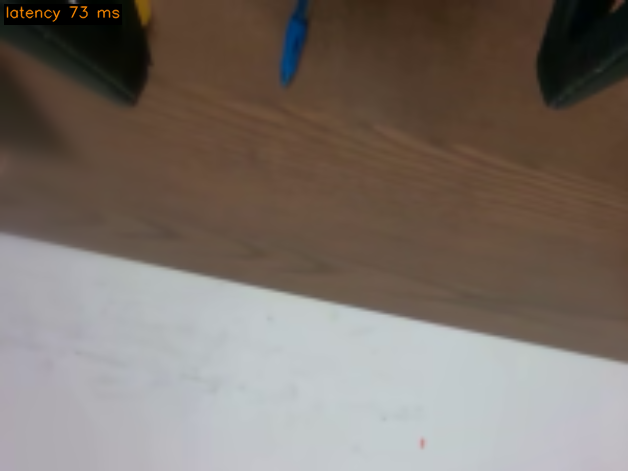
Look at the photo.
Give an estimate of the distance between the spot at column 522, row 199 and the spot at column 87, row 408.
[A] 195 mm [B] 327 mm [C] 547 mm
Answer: [C] 547 mm
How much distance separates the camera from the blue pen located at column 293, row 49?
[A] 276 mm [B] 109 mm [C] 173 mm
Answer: [A] 276 mm
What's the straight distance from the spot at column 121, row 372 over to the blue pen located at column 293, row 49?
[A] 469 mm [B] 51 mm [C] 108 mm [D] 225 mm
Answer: [A] 469 mm
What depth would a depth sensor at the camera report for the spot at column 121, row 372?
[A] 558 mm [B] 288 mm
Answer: [A] 558 mm
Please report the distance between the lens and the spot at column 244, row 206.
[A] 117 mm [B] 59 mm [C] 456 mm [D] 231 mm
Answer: [C] 456 mm
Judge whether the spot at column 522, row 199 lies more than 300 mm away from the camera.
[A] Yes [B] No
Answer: [A] Yes
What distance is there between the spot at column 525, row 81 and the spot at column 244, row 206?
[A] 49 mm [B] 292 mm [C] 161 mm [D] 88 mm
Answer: [B] 292 mm
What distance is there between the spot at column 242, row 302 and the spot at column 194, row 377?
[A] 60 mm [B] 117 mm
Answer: [B] 117 mm
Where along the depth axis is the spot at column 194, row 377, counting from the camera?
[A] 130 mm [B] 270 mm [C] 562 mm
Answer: [C] 562 mm
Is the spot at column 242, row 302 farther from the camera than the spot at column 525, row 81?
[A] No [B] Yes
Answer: [B] Yes
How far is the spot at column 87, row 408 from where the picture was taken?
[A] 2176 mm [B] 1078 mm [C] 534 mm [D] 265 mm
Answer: [C] 534 mm
